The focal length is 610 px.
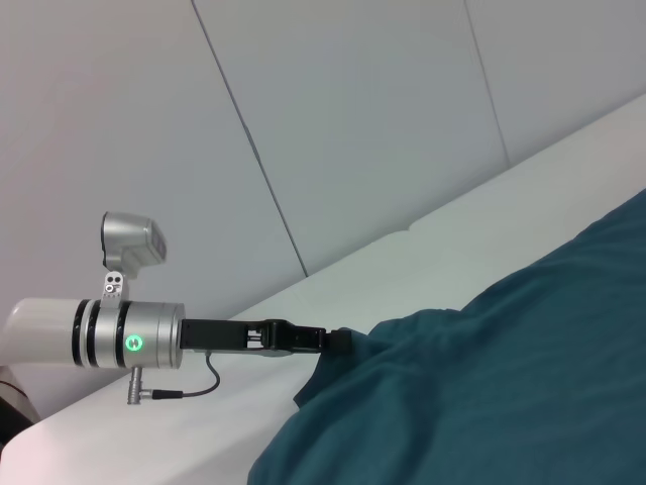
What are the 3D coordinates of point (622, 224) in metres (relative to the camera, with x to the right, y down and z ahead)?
(0.309, -0.021, 0.650)

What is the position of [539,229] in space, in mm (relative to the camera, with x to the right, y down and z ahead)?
(248, -18, 723)

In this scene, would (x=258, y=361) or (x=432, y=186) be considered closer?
(x=258, y=361)

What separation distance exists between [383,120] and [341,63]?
10.3cm

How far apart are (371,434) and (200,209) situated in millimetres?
446

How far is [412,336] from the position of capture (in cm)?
58.7

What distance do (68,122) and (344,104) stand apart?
362 mm

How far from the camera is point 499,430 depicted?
436mm

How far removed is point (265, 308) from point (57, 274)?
26.6 cm

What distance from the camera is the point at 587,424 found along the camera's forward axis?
0.411m

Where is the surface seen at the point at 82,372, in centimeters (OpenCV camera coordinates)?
(-31.9, 16.5, 80.1)

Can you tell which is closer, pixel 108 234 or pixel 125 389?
pixel 108 234

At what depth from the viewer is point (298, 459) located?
0.492 m

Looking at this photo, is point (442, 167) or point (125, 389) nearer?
point (125, 389)

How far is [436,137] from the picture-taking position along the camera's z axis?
93.5cm

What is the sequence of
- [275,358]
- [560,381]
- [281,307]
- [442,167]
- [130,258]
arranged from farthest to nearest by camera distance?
[442,167] → [281,307] → [275,358] → [130,258] → [560,381]

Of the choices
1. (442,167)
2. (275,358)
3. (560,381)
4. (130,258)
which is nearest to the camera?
(560,381)

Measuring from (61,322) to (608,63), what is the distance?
36.90 inches

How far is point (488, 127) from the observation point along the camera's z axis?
0.965 meters

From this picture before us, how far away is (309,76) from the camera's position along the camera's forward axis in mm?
840

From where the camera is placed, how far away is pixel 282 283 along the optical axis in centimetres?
89.1

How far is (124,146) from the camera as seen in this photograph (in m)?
0.771

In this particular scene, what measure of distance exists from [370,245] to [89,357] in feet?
1.613
